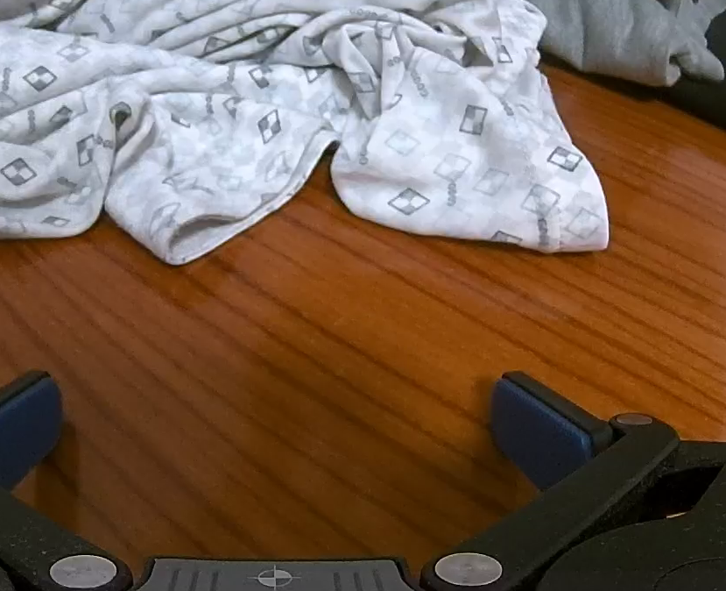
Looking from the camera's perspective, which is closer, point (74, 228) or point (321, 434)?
point (321, 434)

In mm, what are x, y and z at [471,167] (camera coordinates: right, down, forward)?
(35, -39, 203)

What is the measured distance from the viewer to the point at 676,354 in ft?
0.608

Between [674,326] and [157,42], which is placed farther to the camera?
[157,42]

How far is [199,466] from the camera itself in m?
0.146

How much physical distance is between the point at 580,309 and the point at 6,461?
0.531 ft

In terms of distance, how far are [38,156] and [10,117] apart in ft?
0.081

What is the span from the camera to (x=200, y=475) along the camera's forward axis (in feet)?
0.475

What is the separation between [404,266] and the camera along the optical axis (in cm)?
20.4

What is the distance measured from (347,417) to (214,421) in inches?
1.27

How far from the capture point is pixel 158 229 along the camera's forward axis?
0.616ft

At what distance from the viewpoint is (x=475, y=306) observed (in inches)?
7.63

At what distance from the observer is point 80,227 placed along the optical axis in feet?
0.648

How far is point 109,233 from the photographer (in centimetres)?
20.0

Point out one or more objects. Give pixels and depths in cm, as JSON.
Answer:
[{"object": "tabletop", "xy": [352, 340], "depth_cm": 18.0}, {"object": "patterned garment", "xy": [168, 77], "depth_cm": 22.9}]

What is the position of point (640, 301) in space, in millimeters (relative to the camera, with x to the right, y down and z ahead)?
(90, 3, 201)

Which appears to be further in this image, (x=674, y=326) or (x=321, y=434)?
(x=674, y=326)

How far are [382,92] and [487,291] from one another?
0.254ft
